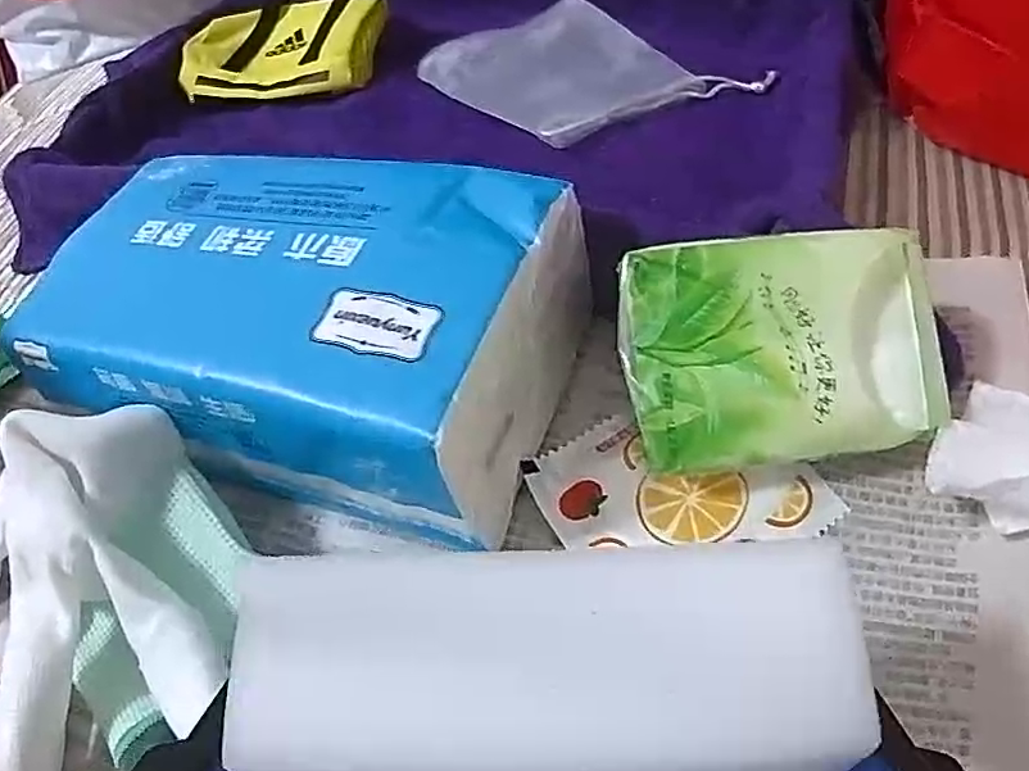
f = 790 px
If y grows downward from the top of the photo, does the yellow pouch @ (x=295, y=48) have a smaller y than the white sponge? yes
Which would a tape measure from the camera show a bigger reading for, the yellow pouch or the white sponge? the yellow pouch
Measuring distance in pixels from the image's bottom edge, which of the yellow pouch or the pale green tissue pack is farther? the yellow pouch
Which half of the picture (right or left) would you mask so that the pale green tissue pack stays visible? left
Taking error as where the robot ended minus where it should be, in image x increasing rightward: if it should be at the white sponge but ended at the pale green tissue pack, is the error positive or negative? positive
Wiping the photo from its right edge toward its left edge, which gets reached sooner, the white sponge or the yellow pouch? the white sponge
